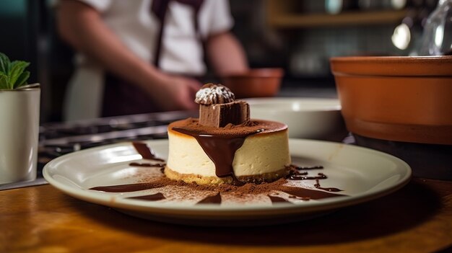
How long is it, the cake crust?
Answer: 9.3 cm.
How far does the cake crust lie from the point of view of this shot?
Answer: 63.4 cm.
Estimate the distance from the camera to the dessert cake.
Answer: 62.7 cm.
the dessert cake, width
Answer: 9.2 cm.
